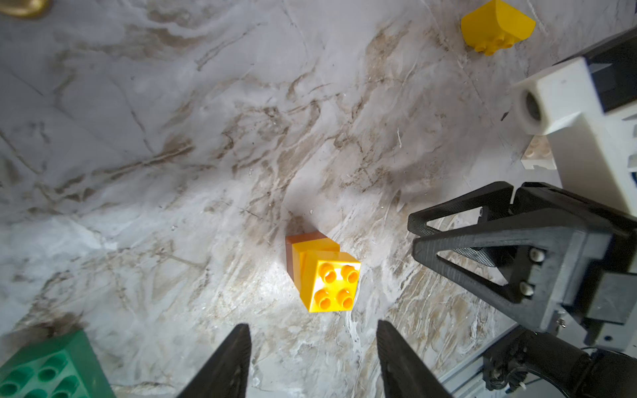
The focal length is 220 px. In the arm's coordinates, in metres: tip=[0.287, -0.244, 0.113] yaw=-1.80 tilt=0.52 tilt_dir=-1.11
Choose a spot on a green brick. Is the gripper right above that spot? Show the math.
Green brick: at (54, 368)
Spot straight below the gripper: (266, 254)
Error right in the image ≈ -0.125 m
Error up in the image ≈ -0.040 m
Image right, in the arm's axes = (cos(yaw), sin(yaw)) = (cos(-1.80), sin(-1.80)) = (-0.227, -0.974)
Image up, in the arm's axes = (-sin(yaw), cos(yaw)) = (0.974, -0.227)
Move = error right * image right + error up * image up = -0.125 * (-0.227, -0.974) + (-0.040) * (0.974, -0.227) = (-0.011, 0.131) m
New position = tip + move = (0.287, -0.244) + (-0.011, 0.131) = (0.276, -0.113) m
Length of the move = sqrt((-0.011)^2 + 0.131^2) = 0.131 m
Lined up (within 0.02 m)? 0.131 >= 0.02, so no
